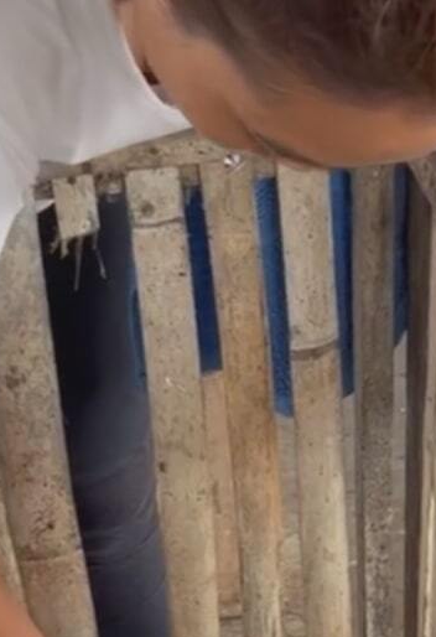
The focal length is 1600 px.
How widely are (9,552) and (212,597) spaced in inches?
6.6

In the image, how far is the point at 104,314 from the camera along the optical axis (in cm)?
111

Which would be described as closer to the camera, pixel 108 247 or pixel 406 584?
pixel 108 247

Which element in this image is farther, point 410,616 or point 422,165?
point 410,616

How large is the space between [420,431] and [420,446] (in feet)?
0.07

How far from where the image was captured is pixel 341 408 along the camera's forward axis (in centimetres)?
116

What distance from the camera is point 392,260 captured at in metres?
1.11

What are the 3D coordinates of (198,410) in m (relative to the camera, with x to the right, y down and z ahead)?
(-0.01, 0.07, 1.13)

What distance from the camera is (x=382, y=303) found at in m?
1.13

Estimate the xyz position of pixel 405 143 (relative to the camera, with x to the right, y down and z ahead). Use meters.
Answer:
(0.08, -0.07, 0.65)

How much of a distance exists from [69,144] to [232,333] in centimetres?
35

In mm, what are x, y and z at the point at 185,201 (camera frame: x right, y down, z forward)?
(-21, -76, 1060)

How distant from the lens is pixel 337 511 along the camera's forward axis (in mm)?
1207

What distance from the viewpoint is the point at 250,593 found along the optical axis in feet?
4.05

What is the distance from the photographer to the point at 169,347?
1.10 metres

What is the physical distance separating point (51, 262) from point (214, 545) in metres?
0.29

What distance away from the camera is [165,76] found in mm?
690

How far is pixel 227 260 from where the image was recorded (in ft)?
3.52

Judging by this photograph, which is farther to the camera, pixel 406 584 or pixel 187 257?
pixel 406 584

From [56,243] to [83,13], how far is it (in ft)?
1.16

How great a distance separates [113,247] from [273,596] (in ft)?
1.08
